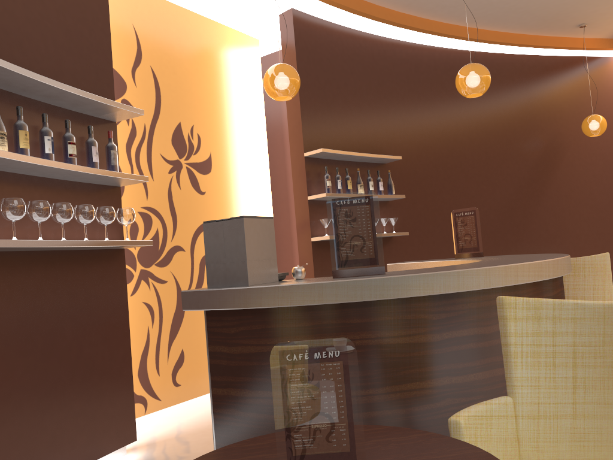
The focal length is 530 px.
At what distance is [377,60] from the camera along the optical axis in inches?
249

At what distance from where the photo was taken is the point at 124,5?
15.5ft

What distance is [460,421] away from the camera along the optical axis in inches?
64.2

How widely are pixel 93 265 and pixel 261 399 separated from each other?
1.54 meters

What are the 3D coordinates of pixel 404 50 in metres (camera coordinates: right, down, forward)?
(1.23, -2.23, 6.60)

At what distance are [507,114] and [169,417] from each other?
576cm

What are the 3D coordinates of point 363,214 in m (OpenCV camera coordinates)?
(0.28, -0.08, 2.61)

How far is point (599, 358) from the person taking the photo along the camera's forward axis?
175 centimetres

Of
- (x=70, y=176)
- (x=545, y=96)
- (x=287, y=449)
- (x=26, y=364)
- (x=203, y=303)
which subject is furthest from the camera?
(x=545, y=96)

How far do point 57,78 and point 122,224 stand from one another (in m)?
0.96

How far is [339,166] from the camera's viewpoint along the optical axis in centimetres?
577

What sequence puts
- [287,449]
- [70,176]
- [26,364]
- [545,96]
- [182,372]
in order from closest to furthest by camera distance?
1. [287,449]
2. [26,364]
3. [70,176]
4. [182,372]
5. [545,96]

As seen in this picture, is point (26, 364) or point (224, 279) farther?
point (26, 364)

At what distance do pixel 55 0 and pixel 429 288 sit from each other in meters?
2.82

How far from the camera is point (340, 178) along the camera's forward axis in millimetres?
5528

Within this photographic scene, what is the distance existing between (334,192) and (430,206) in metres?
1.55

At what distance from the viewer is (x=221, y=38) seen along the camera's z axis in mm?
5699

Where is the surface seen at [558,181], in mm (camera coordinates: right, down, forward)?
(3546, -686, 7461)

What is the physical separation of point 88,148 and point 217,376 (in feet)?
5.32

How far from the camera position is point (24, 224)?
2.89 m

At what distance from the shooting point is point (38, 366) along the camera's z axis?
2889 mm

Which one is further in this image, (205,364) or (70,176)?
(205,364)

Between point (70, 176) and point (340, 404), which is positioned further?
point (70, 176)
